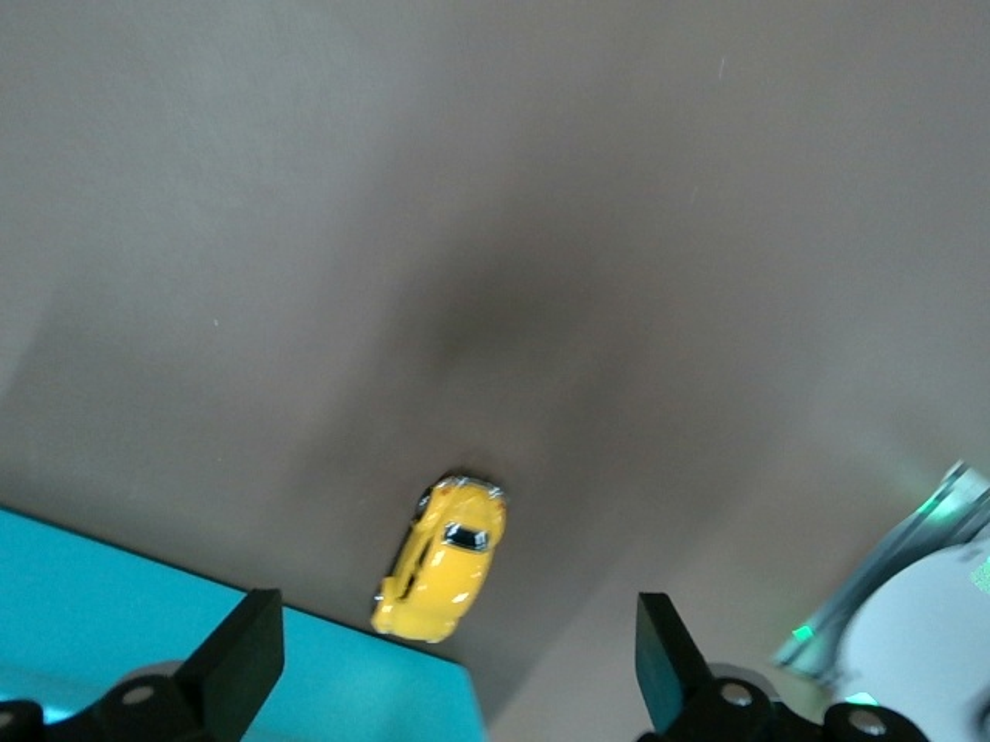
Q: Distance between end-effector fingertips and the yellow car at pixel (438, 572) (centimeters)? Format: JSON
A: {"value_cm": 15.7}
